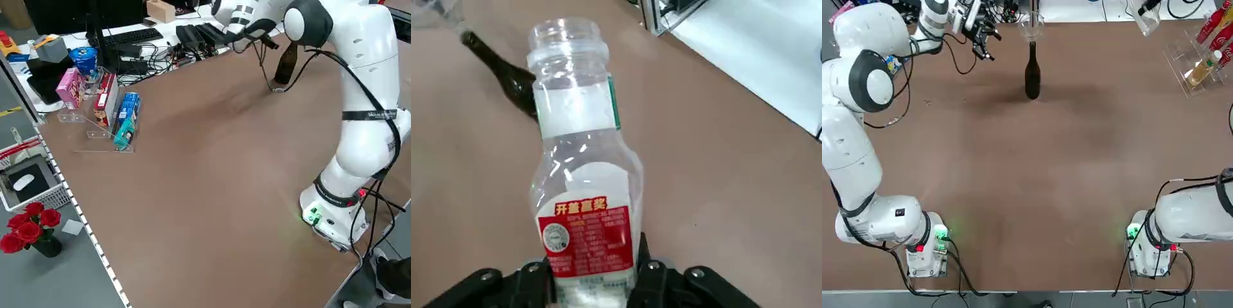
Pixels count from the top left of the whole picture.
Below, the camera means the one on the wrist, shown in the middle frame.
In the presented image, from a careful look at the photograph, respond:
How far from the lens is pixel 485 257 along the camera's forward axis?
2.011 ft

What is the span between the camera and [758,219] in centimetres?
49.1

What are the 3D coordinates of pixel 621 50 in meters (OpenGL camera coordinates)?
(0.011, 0.298, -0.704)

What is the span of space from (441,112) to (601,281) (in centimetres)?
92.2

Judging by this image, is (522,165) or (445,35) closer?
(522,165)

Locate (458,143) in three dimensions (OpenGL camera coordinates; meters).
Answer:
(-0.484, 0.036, -0.750)

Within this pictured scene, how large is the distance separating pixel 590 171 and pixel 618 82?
23.49 inches

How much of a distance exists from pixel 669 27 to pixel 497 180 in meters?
0.634

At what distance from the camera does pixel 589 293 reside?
113mm

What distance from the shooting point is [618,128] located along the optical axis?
12.4 centimetres

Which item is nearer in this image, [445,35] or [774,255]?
[774,255]

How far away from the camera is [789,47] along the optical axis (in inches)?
23.20

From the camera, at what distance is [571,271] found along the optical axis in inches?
4.41

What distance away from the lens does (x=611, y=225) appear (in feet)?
0.355

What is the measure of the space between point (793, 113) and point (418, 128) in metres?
1.078

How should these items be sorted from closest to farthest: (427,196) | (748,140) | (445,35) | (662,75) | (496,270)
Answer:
1. (496,270)
2. (748,140)
3. (662,75)
4. (427,196)
5. (445,35)

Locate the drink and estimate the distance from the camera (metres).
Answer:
[581,173], 0.113 metres

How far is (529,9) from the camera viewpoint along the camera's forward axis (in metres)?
0.859
